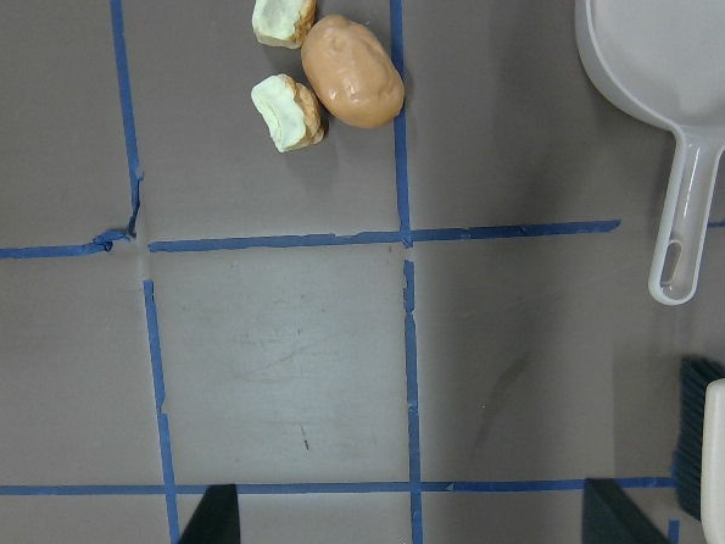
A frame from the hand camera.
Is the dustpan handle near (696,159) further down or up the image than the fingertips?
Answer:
Up
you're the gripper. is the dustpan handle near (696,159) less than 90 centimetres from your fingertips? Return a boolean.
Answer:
True
